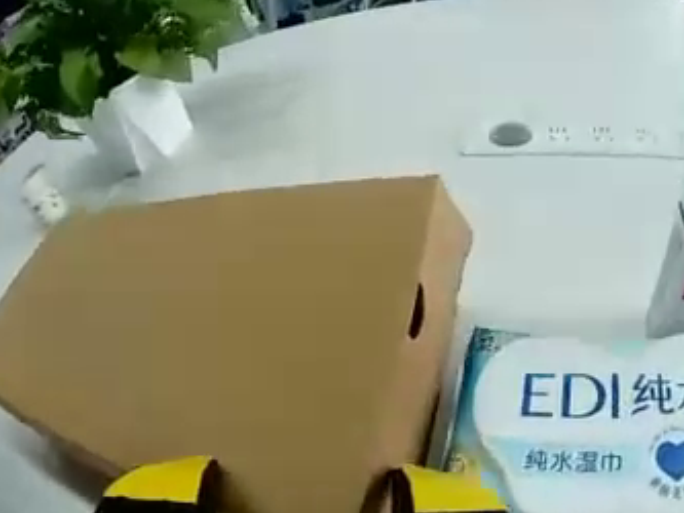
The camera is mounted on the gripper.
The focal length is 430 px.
Question: Estimate the true distance between pixel (13, 101) and pixel (549, 444). (Unit: cm) Leave out the unit.
Answer: 61.3

Question: Is pixel (13, 101) more in the foreground than pixel (549, 444)? Write 1 for yes and 0 for no.
Answer: 0

Question: the depth at pixel (331, 425) (cm)? Leave out the unit.
Answer: 11.2

Question: What's the range from the camera to pixel (317, 286) (cm)? Leave out the unit.
Answer: 14.8

Question: Judging from the image, how far is pixel (494, 234) from pixel (171, 136) (cm)? Leave out the unit.
Answer: 45.5

Question: distance from camera to pixel (40, 50) (cm)? Leave out the unit.
Answer: 38.0

